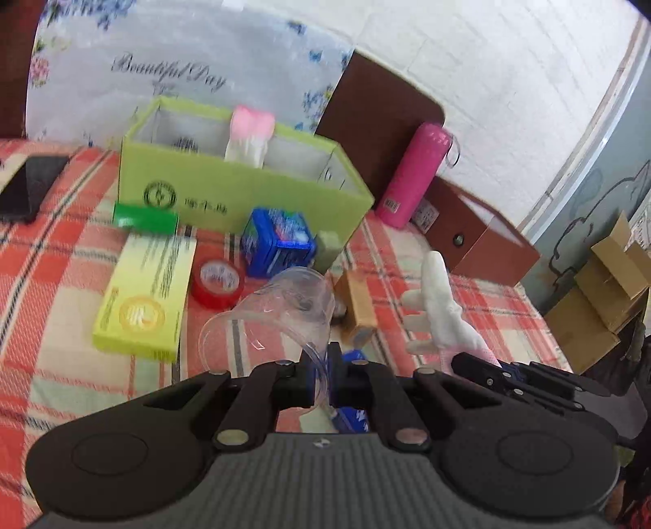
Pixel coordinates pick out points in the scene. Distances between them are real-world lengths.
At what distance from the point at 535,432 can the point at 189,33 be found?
47.5 cm

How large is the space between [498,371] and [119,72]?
546 millimetres

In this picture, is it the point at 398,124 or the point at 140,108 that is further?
the point at 398,124

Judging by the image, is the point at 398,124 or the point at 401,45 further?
the point at 398,124

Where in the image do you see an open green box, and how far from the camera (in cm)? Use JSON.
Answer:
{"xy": [244, 183], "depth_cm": 28.3}

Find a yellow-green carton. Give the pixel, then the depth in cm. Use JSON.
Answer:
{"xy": [147, 297], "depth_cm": 20.3}

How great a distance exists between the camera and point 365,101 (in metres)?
0.41

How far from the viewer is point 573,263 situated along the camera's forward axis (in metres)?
1.01

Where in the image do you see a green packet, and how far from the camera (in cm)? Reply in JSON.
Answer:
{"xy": [145, 218], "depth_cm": 22.6}

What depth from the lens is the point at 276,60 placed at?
338mm

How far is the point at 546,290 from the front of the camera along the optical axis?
110.5cm

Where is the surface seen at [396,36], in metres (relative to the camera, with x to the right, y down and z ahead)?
(0.118, -0.376, 0.356)

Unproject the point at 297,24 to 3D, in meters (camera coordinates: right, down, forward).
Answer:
(-0.032, -0.343, 0.307)

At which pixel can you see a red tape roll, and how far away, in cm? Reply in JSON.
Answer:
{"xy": [218, 281], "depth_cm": 25.3}

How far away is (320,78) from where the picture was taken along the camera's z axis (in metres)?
0.37

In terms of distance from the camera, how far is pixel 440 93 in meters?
0.44

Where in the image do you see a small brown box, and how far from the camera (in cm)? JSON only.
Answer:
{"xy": [358, 305], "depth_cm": 29.8}

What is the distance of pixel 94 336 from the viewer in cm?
16.4

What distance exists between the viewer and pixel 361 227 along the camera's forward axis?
1.528 ft

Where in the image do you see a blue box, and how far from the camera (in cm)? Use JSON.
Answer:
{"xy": [277, 240], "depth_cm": 27.2}

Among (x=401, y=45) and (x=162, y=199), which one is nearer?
(x=162, y=199)

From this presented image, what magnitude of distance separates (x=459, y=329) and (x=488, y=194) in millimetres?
576

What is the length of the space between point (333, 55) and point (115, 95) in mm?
320
